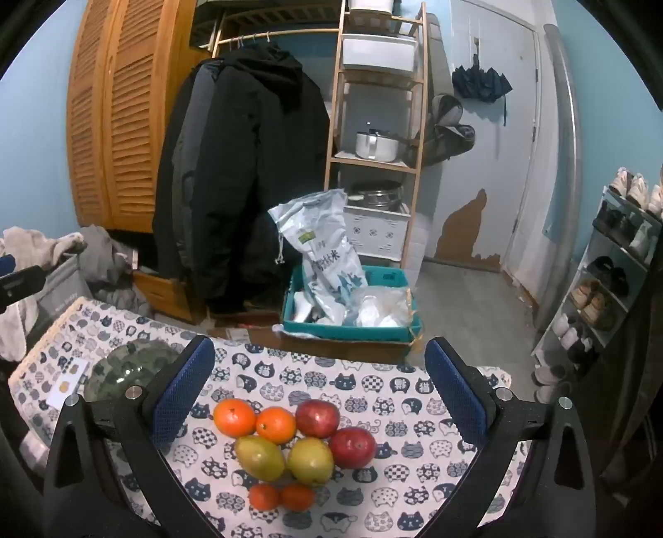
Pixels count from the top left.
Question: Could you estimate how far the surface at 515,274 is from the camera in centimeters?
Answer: 146.1 cm

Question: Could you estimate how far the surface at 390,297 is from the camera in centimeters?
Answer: 61.8 cm

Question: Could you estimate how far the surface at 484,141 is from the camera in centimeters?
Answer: 122.4 cm

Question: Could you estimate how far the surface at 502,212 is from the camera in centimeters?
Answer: 141.7 cm

